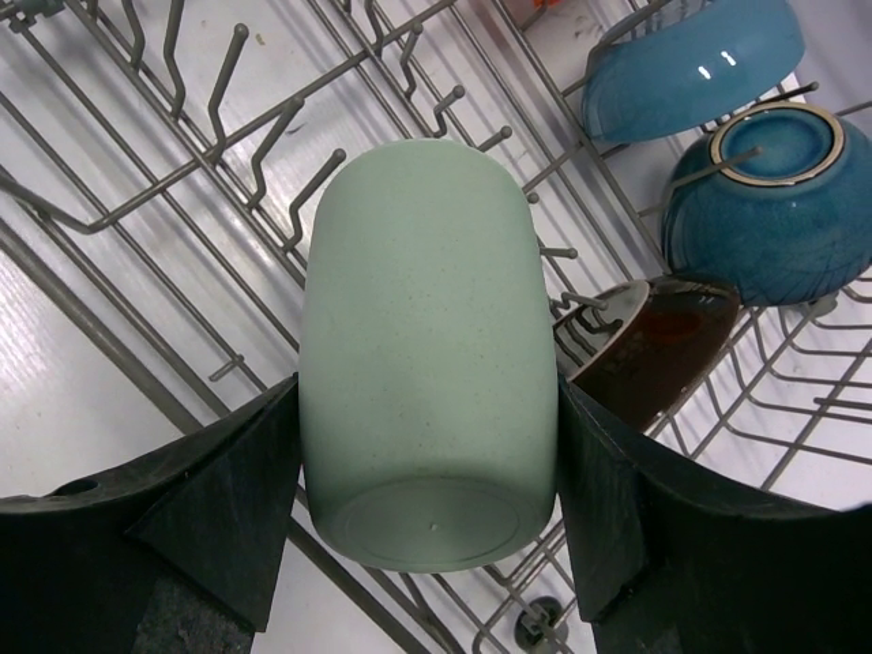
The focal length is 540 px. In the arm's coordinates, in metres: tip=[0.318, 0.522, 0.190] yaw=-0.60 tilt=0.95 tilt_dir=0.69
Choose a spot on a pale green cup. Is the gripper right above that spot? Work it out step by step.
Pale green cup: at (428, 374)
Where the gripper would land: (427, 390)
Gap right in the image ≈ -0.012 m
Gap up in the image ≈ 0.007 m
Image right, in the arm's axes = (cos(yaw), sin(yaw)) = (cos(-0.60), sin(-0.60)) = (0.825, -0.565)
Image up, in the arm's axes = (-sin(yaw), cos(yaw)) = (0.565, 0.825)
Move = gap right · image right + gap up · image up = -0.012 · (0.825, -0.565) + 0.007 · (0.565, 0.825) = (-0.006, 0.013) m
New position = tip + move = (0.318, 0.522) + (-0.006, 0.013) = (0.312, 0.535) m
Length of the move = √((-0.006)² + 0.013²) = 0.014 m
Lined up (within 0.02 m)? 0.014 < 0.02, so yes
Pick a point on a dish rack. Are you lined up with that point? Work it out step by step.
Dish rack: at (177, 130)
Where the gripper would land: (427, 390)
Gap right in the image ≈ -0.080 m
Gap up in the image ≈ 0.113 m
Image right, in the arm's axes = (cos(yaw), sin(yaw)) = (cos(-0.60), sin(-0.60)) = (0.825, -0.565)
Image up, in the arm's axes = (-sin(yaw), cos(yaw)) = (0.565, 0.825)
Move = gap right · image right + gap up · image up = -0.080 · (0.825, -0.565) + 0.113 · (0.565, 0.825) = (-0.002, 0.138) m
New position = tip + move = (0.318, 0.522) + (-0.002, 0.138) = (0.316, 0.660) m
Length of the move = √((-0.002)² + 0.138²) = 0.138 m
Lined up (within 0.02 m)? 0.138 ≥ 0.02, so no
